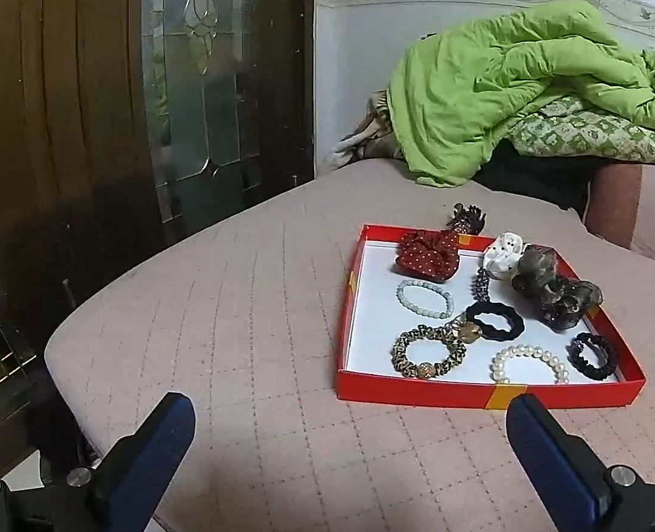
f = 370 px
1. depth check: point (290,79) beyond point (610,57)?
Yep.
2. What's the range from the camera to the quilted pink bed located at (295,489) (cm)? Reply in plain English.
Approximately 20.0 cm.
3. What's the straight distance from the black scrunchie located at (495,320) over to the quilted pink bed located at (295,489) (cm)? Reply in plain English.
Around 24.3 cm.
